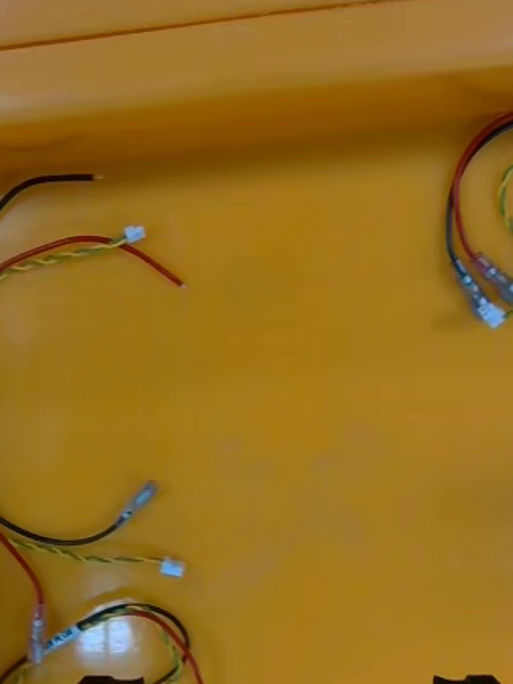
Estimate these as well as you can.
A string stretched from the point at x=392, y=338 to the point at x=150, y=526 would measure 0.11 metres.
A string stretched from the point at x=69, y=444 to the point at x=242, y=498 would measure 0.07 metres.
A string stretched from the point at x=230, y=118 to the point at x=493, y=98 would measure 0.07 metres.
Of the two, the point at x=121, y=582 and the point at x=493, y=98, the farther is the point at x=121, y=582.
Of the point at x=392, y=338 and the point at x=230, y=118, the more distant from the viewpoint is the point at x=392, y=338.
